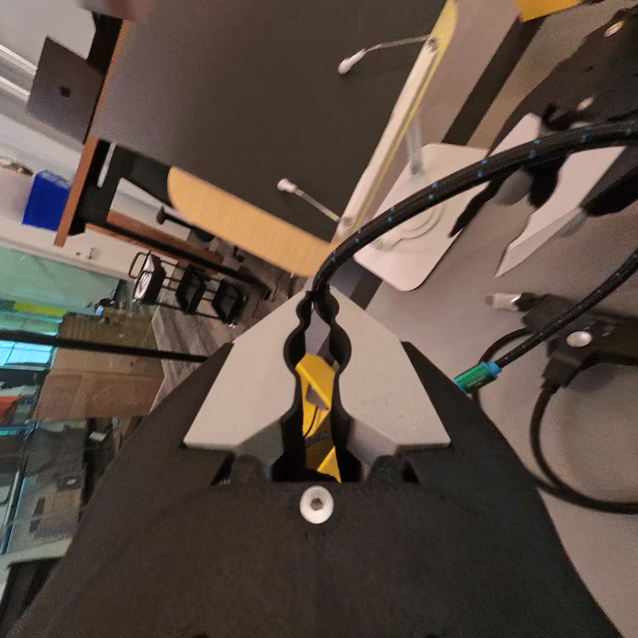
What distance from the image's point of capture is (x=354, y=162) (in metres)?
0.306

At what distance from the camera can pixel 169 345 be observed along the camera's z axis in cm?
322.1

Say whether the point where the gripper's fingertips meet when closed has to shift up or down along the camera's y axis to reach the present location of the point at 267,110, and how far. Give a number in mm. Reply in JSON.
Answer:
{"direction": "up", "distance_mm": 225}

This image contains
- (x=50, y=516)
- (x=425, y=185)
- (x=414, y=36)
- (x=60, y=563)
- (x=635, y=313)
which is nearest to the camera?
(x=60, y=563)

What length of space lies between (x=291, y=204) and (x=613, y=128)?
0.275 m

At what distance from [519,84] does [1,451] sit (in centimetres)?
595.7

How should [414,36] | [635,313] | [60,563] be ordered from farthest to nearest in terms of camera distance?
[414,36] → [635,313] → [60,563]

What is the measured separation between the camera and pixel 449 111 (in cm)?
44.7

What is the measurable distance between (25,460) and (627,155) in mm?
5684

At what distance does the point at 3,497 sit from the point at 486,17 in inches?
229.54

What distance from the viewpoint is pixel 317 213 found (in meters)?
0.317

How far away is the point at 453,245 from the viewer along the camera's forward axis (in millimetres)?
393

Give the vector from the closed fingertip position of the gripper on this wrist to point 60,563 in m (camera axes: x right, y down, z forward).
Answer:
(-0.045, 0.057, -0.106)

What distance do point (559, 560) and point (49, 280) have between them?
5.631 meters

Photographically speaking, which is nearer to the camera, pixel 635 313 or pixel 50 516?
pixel 635 313

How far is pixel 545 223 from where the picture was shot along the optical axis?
191 millimetres

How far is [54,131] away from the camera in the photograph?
282.8 cm

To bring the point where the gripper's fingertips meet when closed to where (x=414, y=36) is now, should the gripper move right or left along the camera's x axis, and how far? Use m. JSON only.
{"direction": "right", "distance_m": 0.102}

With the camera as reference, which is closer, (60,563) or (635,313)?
(60,563)

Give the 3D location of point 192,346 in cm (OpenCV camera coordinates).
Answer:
(-127.7, 28.1, 271.1)

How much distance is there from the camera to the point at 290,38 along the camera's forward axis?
297 mm

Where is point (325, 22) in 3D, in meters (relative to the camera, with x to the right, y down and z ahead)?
(0.007, -0.324, 0.292)

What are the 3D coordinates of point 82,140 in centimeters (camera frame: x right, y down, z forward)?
(-102.3, -77.6, 116.0)

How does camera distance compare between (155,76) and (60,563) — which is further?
(155,76)

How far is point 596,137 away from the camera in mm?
85

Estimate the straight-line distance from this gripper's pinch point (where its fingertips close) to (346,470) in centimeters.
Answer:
31.5

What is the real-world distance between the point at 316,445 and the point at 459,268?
1.133ft
